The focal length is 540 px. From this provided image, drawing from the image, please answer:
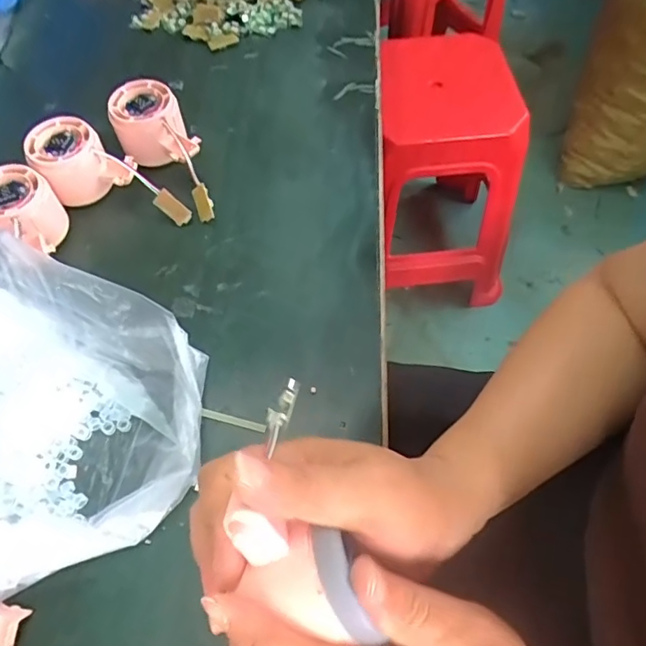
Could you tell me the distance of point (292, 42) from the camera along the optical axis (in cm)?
57.4

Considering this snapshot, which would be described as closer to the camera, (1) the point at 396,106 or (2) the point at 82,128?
(2) the point at 82,128

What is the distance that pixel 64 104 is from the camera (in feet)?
1.802

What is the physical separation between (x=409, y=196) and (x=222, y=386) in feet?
3.867

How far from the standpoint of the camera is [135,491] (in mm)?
335

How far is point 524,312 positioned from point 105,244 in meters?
1.070

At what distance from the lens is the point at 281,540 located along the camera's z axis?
215 mm

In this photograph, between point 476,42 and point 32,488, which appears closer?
point 32,488

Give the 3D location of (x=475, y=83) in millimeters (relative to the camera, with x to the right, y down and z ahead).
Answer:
(271, -427, 971)

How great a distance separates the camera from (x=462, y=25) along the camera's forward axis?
5.276 feet

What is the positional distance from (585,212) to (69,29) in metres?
1.276

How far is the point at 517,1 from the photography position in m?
1.905

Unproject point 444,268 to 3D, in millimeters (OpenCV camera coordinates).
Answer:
(257, -115, 1154)

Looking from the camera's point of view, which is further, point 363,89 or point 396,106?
point 396,106

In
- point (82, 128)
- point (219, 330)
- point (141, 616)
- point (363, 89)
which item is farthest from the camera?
point (363, 89)

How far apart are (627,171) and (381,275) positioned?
136.4 centimetres

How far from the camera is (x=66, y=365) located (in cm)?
37.4

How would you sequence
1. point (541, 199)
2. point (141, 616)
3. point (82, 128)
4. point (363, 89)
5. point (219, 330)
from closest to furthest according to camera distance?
point (141, 616), point (219, 330), point (82, 128), point (363, 89), point (541, 199)

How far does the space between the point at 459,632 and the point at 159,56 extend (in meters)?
0.594

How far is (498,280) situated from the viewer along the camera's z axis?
4.129 ft

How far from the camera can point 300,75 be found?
55.2 cm

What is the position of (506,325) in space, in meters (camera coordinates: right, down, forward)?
(0.426, 0.006, 1.261)

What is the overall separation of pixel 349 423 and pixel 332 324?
0.258 ft
